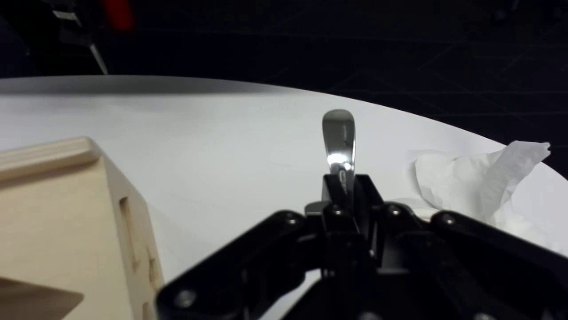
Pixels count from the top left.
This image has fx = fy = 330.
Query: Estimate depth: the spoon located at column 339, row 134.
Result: 18.9 cm
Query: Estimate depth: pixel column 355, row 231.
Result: 11.3 cm
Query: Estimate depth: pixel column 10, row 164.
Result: 15.1 cm
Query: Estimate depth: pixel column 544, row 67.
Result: 162.6 cm
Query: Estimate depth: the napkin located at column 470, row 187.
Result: 35.3 cm
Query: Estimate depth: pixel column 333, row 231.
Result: 10.7 cm
